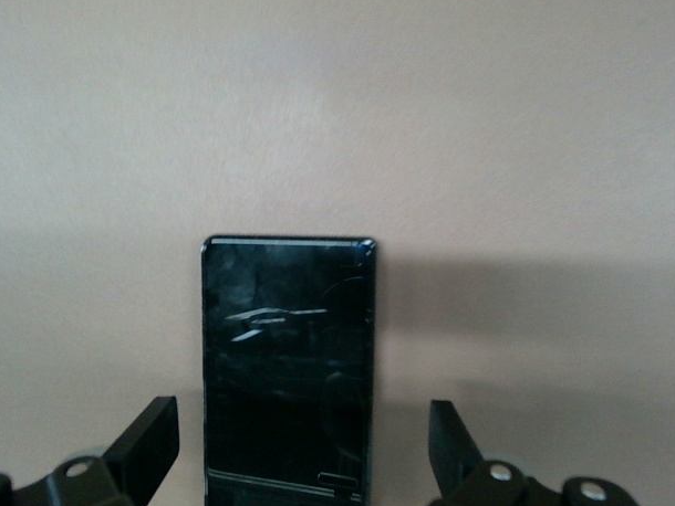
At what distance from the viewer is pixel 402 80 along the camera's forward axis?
6.79 inches

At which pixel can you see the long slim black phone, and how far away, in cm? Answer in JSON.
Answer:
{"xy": [288, 376], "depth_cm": 18.1}

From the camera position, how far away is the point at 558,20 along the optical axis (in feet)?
0.544

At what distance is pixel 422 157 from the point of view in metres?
0.174

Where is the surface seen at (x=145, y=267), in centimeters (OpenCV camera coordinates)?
(-8.5, 0.7, 18.8)

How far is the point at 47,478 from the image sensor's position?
103mm

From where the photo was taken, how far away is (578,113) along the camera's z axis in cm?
16.8

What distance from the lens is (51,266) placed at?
0.192 meters

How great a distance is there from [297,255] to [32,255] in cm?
12.3

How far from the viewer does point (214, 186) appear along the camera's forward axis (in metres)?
0.182

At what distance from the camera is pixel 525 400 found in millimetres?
179

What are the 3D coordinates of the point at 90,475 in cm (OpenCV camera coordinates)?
(-6.0, 5.4, 10.3)

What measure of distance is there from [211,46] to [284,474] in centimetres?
18.5

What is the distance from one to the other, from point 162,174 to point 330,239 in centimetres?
7.8

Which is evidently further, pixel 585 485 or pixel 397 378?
pixel 397 378

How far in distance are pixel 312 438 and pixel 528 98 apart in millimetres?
165

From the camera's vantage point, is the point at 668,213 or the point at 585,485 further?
the point at 668,213

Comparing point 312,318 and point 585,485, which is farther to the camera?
point 312,318
